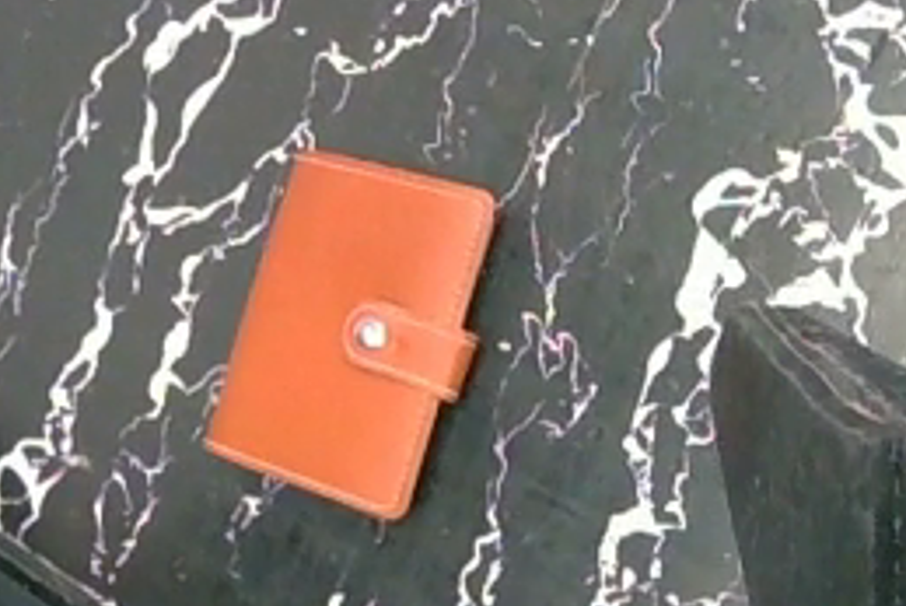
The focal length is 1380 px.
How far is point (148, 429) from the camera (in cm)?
47.8
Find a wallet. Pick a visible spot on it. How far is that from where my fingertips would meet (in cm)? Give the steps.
Where the fingertips would meet: pixel (308, 330), depth ≈ 14.9 cm
Wallet: pixel (355, 345), depth ≈ 42.9 cm
Ahead = object depth − fingertip depth = 42.9 − 14.9 = 28.0 cm
Right of the fingertips ≈ -0.1 cm
Down from the fingertips ≈ 3.6 cm
Straight-line distance = √(ahead² + right² + down²) = √(28.0² + (-0.1)² + 3.6²) = 28.2 cm
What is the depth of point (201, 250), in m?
0.485
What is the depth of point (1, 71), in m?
0.543
